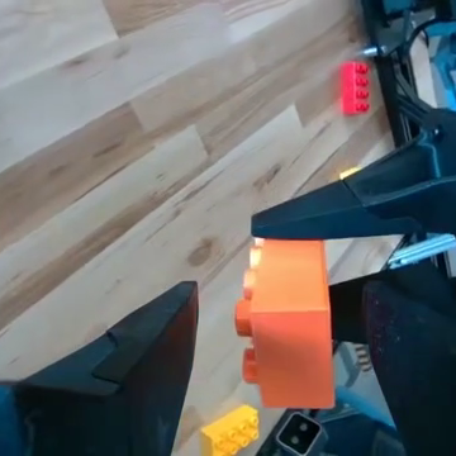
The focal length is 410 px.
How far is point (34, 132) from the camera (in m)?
0.283
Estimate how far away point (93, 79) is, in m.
0.308
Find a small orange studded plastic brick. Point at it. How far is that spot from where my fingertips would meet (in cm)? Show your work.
Where the fingertips would meet: at (287, 303), depth ≈ 11.0 cm
Small orange studded plastic brick: at (281, 309), depth ≈ 10.0 cm
Forward = object depth − fingertip depth = 10.0 − 11.0 = -1.0 cm
Right of the fingertips ≈ -0.2 cm
Down from the fingertips ≈ 0.0 cm
Total distance = √(forward² + right² + down²) = √((-1.0)² + (-0.2)² + 0.0²) = 1.0 cm
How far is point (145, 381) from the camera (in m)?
0.066
